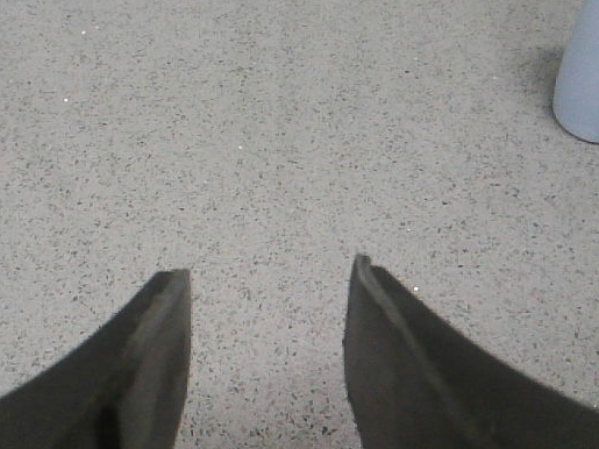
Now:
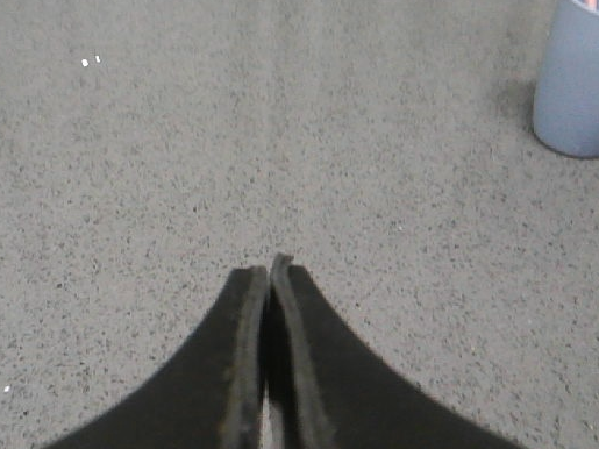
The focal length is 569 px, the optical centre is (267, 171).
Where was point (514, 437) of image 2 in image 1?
out of view
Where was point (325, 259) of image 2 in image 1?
[333, 268]
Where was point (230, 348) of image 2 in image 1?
on the gripper
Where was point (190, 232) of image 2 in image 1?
[200, 237]
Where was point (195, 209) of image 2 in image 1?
[204, 211]
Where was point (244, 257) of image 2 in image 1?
[254, 265]
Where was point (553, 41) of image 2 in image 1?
[581, 27]
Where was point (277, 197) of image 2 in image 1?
[286, 195]
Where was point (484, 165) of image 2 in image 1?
[498, 154]
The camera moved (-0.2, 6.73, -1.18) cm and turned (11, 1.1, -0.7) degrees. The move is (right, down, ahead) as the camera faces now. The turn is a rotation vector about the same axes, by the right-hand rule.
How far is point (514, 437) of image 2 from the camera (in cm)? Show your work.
Same point in image 1: out of view, so can't triangulate
Depth by eye ~ 25.7 cm
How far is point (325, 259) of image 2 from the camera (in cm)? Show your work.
Same point in image 1: (333, 268)
Lens distortion: small
Corrected for the turn = (333, 268) rotated by (-11, -1.1, 0.7) degrees = (323, 386)
Disparity in y = 386 - 259 = 127 px
Pixels from centre = 386 - 171 = 215 px
Depth = (focal length * move down - pixels from centre * move ahead) / disparity = (569 * 6.73 - 215 * (-1.18)) / 127 = (3829.37 - (-253.7)) / 127 = 4083.07 / 127 = 32.2 cm
